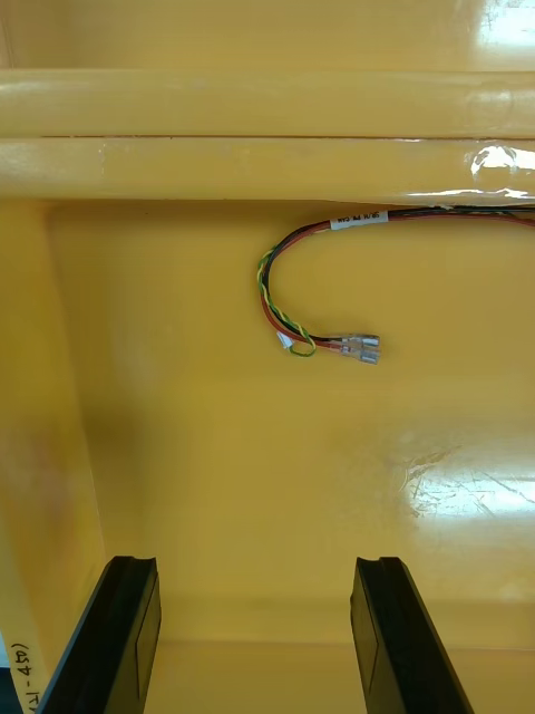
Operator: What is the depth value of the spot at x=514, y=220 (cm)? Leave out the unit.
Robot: 18.2
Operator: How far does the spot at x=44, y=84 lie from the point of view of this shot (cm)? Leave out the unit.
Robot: 10.9
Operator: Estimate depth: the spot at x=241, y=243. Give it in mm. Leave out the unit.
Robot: 187
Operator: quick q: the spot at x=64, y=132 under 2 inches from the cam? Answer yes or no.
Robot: no
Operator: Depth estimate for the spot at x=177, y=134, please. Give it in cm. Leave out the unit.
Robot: 11.3
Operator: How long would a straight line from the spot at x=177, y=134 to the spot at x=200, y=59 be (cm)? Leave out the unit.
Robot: 7.2
